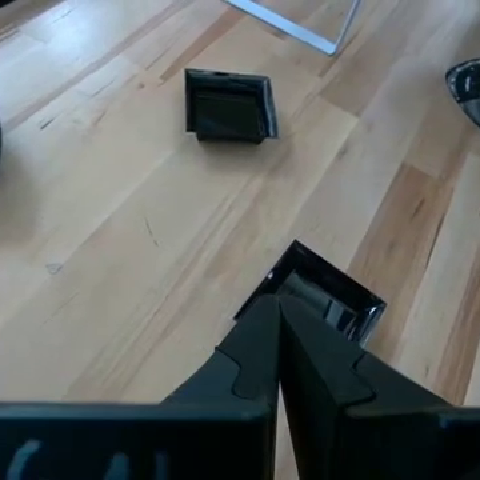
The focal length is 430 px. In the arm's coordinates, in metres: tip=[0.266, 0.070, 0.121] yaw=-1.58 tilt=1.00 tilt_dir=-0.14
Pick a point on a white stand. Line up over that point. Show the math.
White stand: pixel (328, 44)
Where the gripper would land: (216, 430)
Gap right in the picture: about 0.084 m
Gap up in the picture: about 0.317 m
Picture right, in the arm's axes = (cos(yaw), sin(yaw)) = (cos(-1.58), sin(-1.58)) = (-0.009, -1.000)
Picture up, in the arm's axes = (-sin(yaw), cos(yaw)) = (1.000, -0.009)
Move = gap right * picture right + gap up * picture up = 0.084 * (-0.009, -1.000) + 0.317 * (1.000, -0.009) = (0.316, -0.087) m
Goal = tip + move = (0.266, 0.070) + (0.316, -0.087) = (0.582, -0.017) m
Length of the move = sqrt(0.316^2 + (-0.087)^2) = 0.328 m
Lined up to begin with (within 0.02 m)? 0.328 >= 0.02, so no
